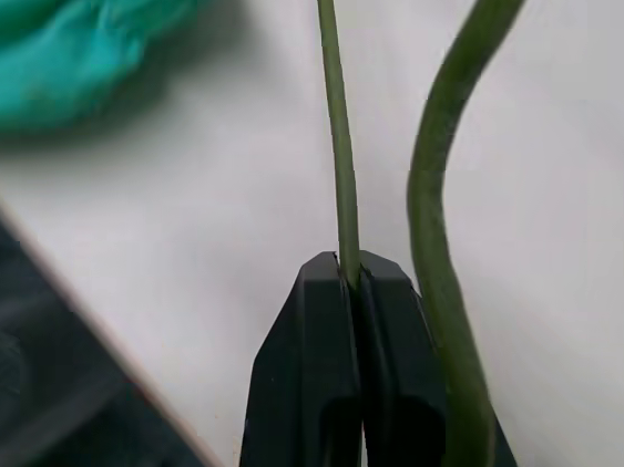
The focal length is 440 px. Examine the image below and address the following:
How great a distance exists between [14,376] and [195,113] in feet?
0.680

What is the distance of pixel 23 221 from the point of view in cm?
12.5

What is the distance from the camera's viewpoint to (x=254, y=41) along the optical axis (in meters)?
0.141

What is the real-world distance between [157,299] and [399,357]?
8.2cm

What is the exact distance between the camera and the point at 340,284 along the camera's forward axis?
7.6cm

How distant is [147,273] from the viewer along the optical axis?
124mm

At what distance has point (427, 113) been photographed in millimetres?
61

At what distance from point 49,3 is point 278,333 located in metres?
0.118

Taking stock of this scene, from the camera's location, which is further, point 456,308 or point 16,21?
point 16,21

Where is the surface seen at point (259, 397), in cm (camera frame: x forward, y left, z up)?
(6.1, 0.7, -2.3)

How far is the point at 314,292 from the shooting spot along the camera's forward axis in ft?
0.240

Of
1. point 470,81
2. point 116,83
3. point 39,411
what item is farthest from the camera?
point 39,411

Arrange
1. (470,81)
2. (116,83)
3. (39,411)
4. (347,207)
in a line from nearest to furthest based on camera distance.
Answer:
(470,81), (347,207), (116,83), (39,411)

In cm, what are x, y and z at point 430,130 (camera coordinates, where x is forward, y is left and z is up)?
(6.0, -1.6, 1.4)

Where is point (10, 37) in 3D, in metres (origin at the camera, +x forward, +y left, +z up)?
(0.119, 0.086, 0.056)

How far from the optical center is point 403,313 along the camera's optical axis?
69 millimetres

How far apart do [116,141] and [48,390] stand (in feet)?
0.646

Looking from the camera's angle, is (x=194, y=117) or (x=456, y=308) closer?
(x=456, y=308)

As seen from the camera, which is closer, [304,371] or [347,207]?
[304,371]

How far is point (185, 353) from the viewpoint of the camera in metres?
0.119

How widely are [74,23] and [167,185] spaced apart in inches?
2.06

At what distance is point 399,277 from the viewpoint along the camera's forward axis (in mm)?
77
